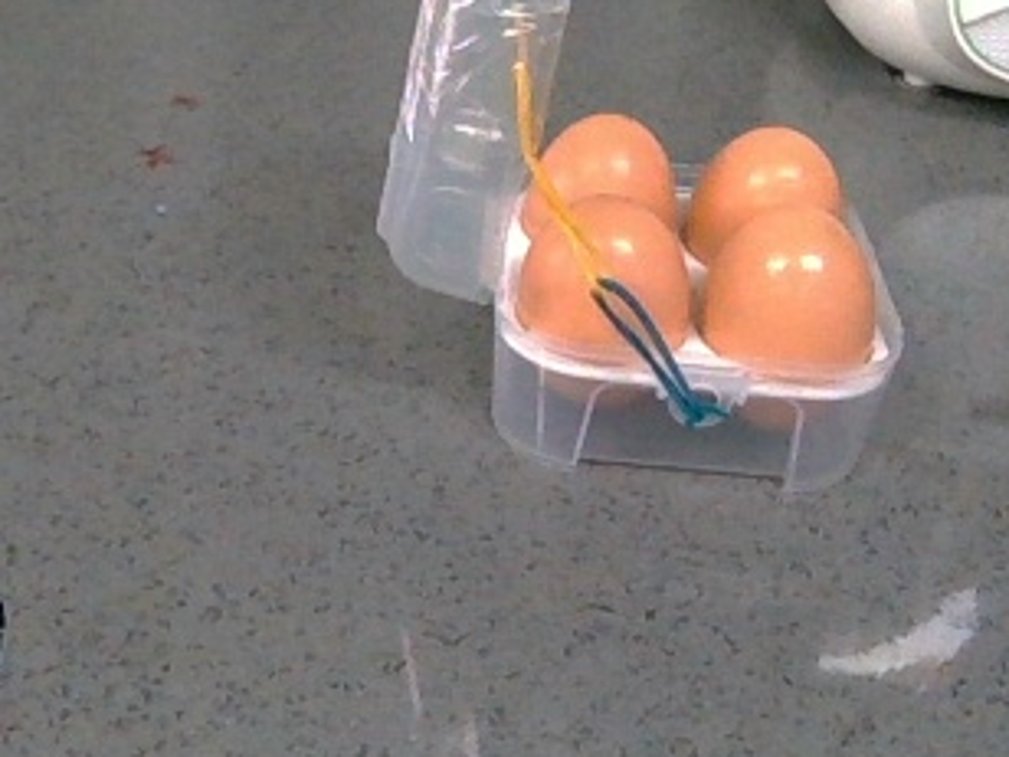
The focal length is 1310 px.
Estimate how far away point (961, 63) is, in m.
0.503
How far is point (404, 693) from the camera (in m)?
0.261
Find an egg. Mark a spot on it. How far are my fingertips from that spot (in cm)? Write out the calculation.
Where the fingertips would meet: at (528, 590), depth: about 10.2 cm
Egg: at (768, 165), depth: about 34.1 cm
Ahead = object depth - fingertip depth = 34.1 - 10.2 = 23.9 cm
Right of the fingertips: about 8.4 cm
Down from the fingertips: about -6.0 cm
Total distance = sqrt(ahead^2 + right^2 + down^2) = sqrt(23.9^2 + 8.4^2 + (-6.0)^2) = 26.0 cm
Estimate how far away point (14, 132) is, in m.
0.473
